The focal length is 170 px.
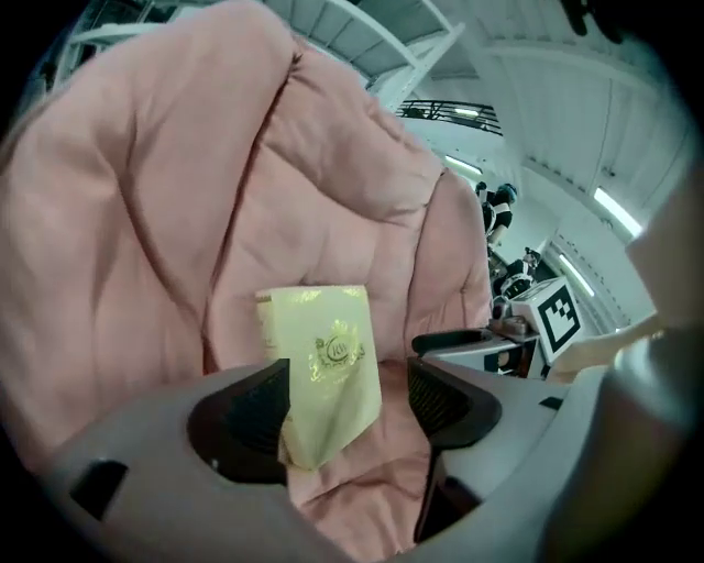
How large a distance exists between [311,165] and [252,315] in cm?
19.8

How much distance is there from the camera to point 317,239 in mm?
221

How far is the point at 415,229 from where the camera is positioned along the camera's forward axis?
0.324 meters

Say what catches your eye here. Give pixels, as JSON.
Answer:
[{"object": "book", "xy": [326, 352]}]

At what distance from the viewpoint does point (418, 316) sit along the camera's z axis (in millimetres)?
329

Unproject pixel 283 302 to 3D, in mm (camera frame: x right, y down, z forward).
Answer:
(-69, 23, 156)

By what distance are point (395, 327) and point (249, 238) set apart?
0.296m

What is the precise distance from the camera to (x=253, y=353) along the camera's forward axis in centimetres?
17.0

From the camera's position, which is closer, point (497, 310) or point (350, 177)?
point (497, 310)

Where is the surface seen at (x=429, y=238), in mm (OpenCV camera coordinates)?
(165, -89, 333)

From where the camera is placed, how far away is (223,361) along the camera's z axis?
0.145 meters

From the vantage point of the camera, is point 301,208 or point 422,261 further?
point 422,261

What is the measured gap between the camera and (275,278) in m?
0.186

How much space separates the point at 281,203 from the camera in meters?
0.178

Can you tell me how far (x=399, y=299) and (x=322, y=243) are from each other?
18.7 centimetres

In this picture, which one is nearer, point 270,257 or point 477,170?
point 270,257

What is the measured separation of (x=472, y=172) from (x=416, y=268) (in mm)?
4906

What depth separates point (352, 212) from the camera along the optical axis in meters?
0.263
